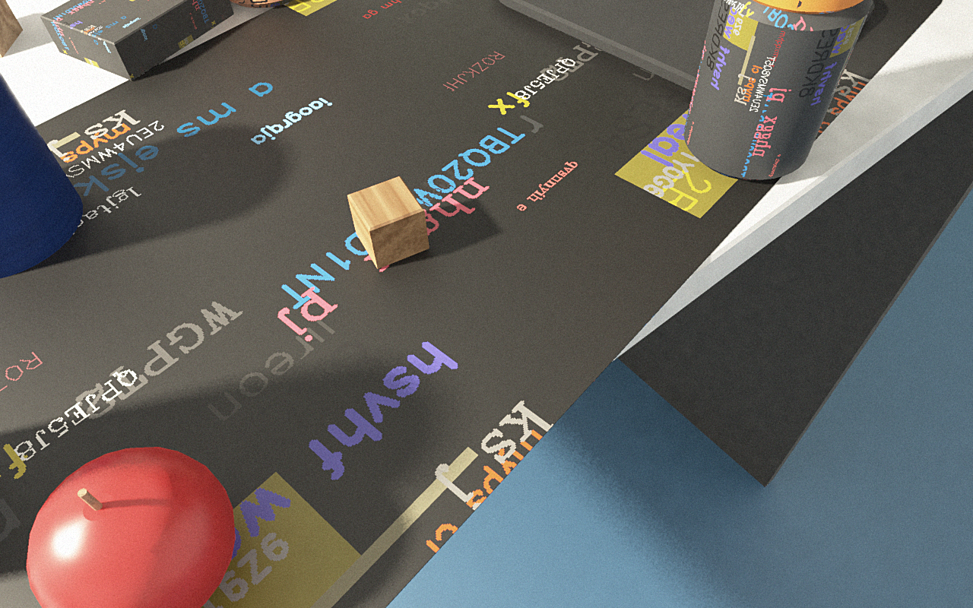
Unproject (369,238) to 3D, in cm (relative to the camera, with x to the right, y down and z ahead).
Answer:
(-5.5, -3.1, 32.7)

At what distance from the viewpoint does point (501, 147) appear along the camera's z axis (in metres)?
0.396

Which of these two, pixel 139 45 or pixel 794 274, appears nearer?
pixel 139 45

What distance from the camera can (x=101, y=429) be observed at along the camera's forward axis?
0.289 m

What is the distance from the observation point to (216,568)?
223 mm

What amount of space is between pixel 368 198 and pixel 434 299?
5.7 cm

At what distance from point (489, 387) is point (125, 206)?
0.226 m

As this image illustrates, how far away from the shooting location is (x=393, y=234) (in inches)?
12.91

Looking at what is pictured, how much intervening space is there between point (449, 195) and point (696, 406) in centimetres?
90.8

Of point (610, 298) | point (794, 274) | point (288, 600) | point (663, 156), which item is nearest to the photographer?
point (288, 600)

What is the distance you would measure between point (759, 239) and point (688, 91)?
11.4 cm

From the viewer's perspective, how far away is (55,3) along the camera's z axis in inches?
20.24

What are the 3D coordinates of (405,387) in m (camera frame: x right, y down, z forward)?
(-0.034, 0.036, 0.298)

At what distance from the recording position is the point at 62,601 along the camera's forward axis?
0.202 meters

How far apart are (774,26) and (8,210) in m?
0.356

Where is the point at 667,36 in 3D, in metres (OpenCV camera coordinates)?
(0.115, -0.171, 0.446)

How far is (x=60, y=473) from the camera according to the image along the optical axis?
0.907 feet

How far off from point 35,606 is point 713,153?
0.354 meters

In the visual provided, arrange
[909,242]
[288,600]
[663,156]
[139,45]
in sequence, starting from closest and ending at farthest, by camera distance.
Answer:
[288,600], [663,156], [139,45], [909,242]

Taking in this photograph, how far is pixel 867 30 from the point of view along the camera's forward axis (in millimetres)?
464

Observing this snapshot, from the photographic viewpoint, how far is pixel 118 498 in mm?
210
